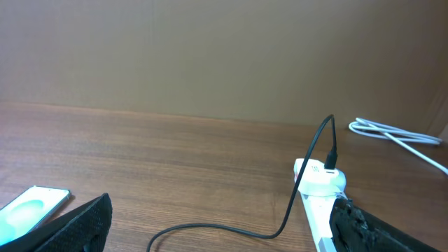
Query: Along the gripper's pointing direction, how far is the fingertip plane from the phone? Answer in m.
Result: 0.152 m
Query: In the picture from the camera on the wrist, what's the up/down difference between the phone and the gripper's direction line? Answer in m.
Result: down by 0.162 m
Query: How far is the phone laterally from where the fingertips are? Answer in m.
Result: left by 0.264 m
